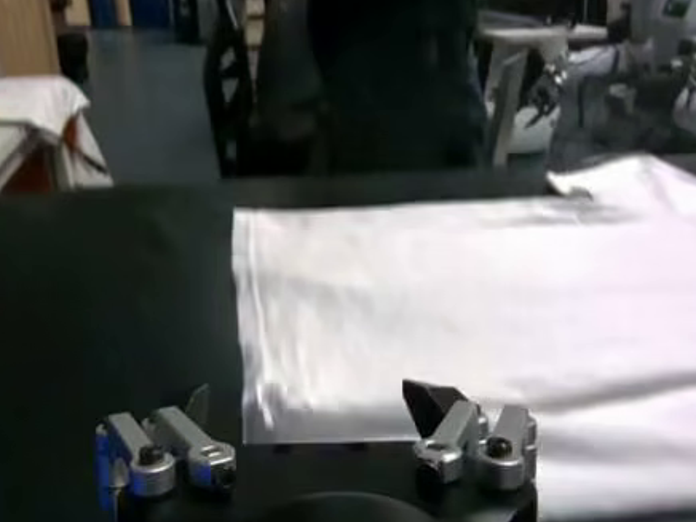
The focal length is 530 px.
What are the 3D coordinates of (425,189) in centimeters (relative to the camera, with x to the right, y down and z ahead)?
(8.0, -7.6, 57.2)

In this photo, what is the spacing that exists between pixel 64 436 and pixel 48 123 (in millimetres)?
690

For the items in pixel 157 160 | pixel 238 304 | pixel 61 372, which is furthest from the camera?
pixel 157 160

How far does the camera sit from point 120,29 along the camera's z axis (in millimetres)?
5714

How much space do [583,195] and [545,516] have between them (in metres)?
0.39

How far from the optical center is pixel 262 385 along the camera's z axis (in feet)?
1.04

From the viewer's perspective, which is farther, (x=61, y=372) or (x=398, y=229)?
(x=398, y=229)

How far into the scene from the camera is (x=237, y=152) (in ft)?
5.72

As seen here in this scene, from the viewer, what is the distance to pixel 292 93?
5.113 ft

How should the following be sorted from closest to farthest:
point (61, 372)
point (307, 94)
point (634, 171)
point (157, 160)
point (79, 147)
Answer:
point (61, 372)
point (634, 171)
point (79, 147)
point (307, 94)
point (157, 160)

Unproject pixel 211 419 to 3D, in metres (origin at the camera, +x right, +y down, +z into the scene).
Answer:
(-0.079, 0.091, 0.293)

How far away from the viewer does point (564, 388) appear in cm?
33.3

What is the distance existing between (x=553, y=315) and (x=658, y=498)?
14.6cm

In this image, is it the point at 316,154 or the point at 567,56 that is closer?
the point at 316,154

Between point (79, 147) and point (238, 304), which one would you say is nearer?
point (238, 304)

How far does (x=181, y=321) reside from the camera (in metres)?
0.36

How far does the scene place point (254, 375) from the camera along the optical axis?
12.69 inches

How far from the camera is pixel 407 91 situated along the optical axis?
1085 mm

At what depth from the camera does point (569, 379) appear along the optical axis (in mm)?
340

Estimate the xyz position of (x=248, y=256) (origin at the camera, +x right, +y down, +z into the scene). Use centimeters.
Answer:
(-8.6, -0.4, 43.9)

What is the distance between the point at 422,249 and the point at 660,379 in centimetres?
19.4

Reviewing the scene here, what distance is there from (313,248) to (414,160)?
74.6 cm

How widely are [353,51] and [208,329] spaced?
909 millimetres
